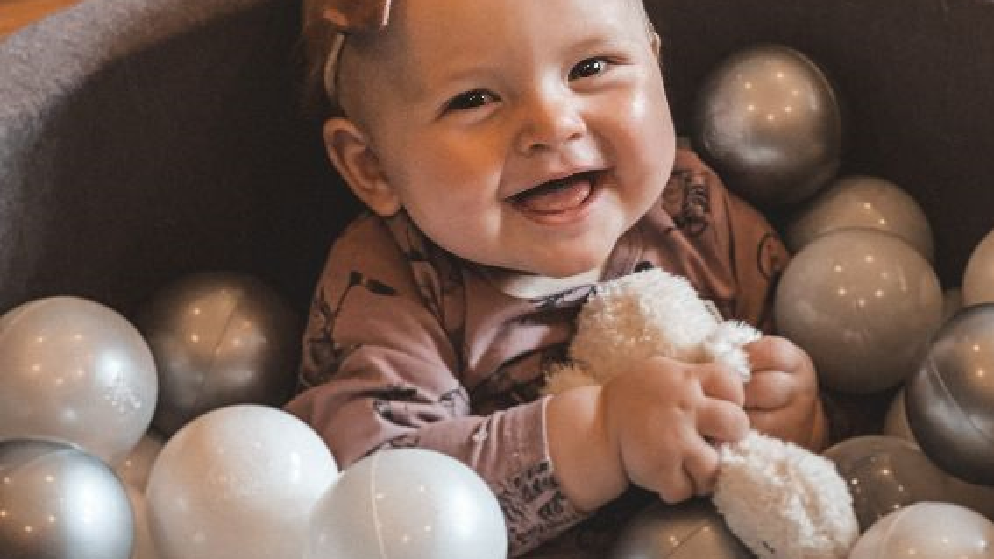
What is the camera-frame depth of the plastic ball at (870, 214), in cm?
140.8
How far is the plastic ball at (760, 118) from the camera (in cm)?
139.1
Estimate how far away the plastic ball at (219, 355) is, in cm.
131.9
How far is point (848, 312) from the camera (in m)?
1.327
